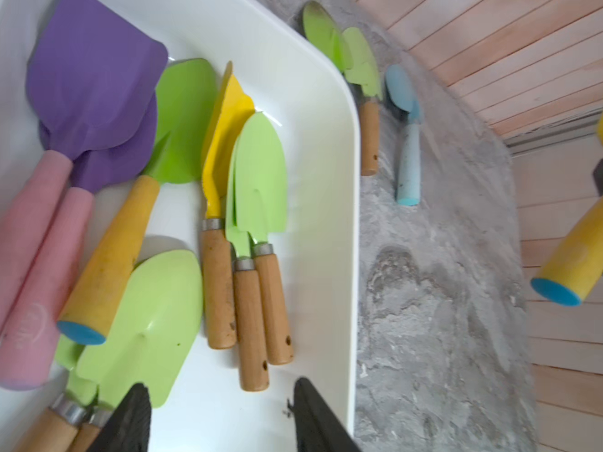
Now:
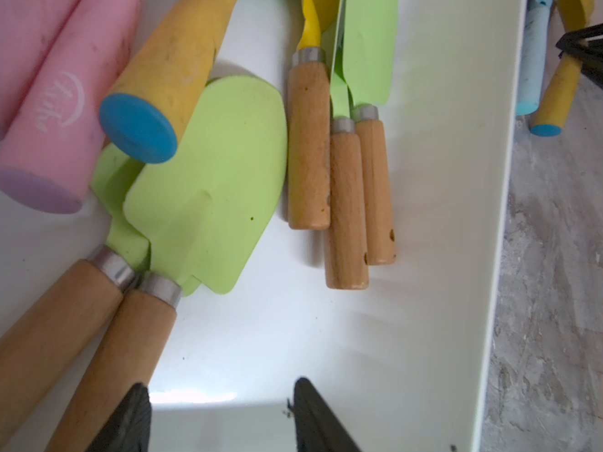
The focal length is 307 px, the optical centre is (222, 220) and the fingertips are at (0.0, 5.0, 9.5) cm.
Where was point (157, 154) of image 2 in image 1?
[94, 343]
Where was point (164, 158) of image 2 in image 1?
[98, 343]
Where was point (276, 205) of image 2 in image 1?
[198, 329]
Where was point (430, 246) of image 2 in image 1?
[321, 340]
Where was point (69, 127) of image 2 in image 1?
[37, 341]
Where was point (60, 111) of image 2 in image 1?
[31, 332]
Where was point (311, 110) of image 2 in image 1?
[214, 264]
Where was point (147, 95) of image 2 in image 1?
[83, 319]
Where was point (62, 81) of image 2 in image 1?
[32, 310]
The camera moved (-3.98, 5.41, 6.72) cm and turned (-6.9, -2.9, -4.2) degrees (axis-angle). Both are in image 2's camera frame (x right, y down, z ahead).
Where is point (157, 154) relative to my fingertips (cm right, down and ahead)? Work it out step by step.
In image 1: (94, 343)
Lens distortion: small, but non-square pixels can throw off triangulation
Estimated depth ≈ 9.7 cm
Right of the camera ≈ -2.0 cm
Down from the camera ≈ -1.9 cm
Offset = (right, down, depth) - fingertips = (-2.0, -1.9, 9.7) - (0.0, 5.0, 9.5) = (-2.0, -6.9, 0.2) cm
If I closed now, would that point be between the fingertips? no
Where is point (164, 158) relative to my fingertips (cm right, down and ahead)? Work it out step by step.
In image 1: (98, 343)
Lens distortion: small, but non-square pixels can throw off triangulation
Estimated depth ≈ 9.8 cm
Right of the camera = (x - centre x) × depth / focal length = (164 - 222) × 9.8 / 307 = -1.9 cm
Down from the camera = (y - centre y) × depth / focal length = (158 - 220) × 9.8 / 307 = -2.0 cm
Offset = (right, down, depth) - fingertips = (-1.9, -2.0, 9.8) - (0.0, 5.0, 9.5) = (-1.9, -7.0, 0.3) cm
If I closed now, would that point be between the fingertips? no
